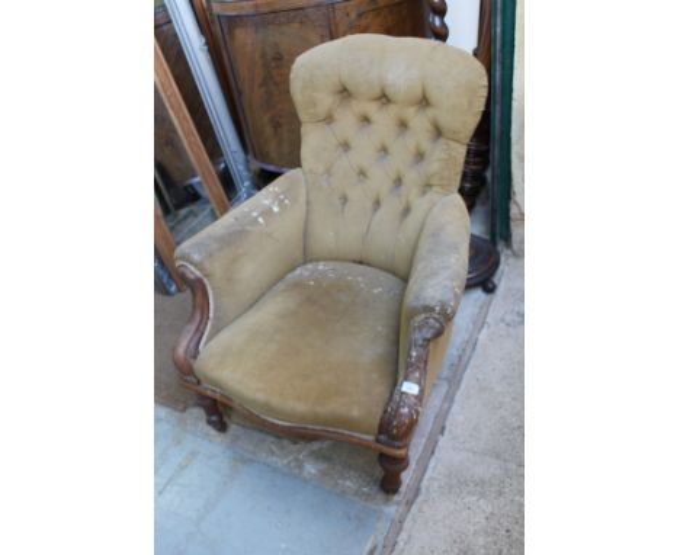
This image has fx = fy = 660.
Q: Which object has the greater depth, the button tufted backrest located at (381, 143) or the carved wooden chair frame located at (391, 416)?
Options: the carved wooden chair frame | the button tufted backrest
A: the button tufted backrest
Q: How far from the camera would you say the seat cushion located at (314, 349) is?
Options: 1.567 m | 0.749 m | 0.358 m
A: 1.567 m
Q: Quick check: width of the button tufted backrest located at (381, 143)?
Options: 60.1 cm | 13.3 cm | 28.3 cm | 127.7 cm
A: 60.1 cm
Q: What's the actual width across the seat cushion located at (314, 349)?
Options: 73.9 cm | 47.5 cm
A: 47.5 cm
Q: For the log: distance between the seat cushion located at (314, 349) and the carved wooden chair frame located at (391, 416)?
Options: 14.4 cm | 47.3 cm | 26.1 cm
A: 26.1 cm
